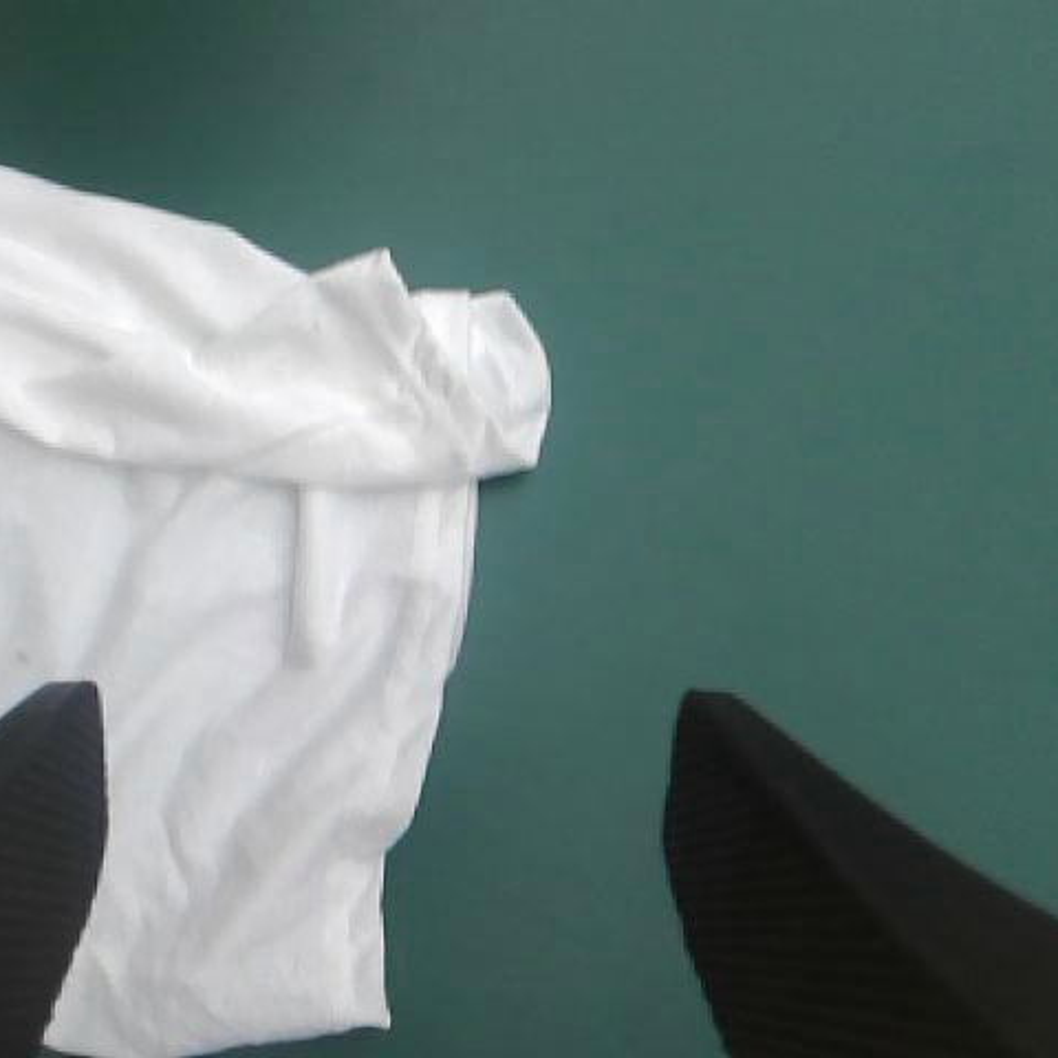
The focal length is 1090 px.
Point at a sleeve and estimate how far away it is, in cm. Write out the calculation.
Position in the image: (126, 331)
Opposite edges: (33, 437), (115, 202)
Size in the image = √((115 − 33)² + (437 − 202)²) = 249 px
Real size ≈ 9.7 cm
Distance = focal length × real size / size in the image = 1090 × 9.7 / 249 = 42.5 cm
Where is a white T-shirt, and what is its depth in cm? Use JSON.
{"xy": [18, 430], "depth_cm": 39.1}
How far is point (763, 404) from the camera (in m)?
0.41
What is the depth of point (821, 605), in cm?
38.9
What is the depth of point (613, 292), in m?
0.42
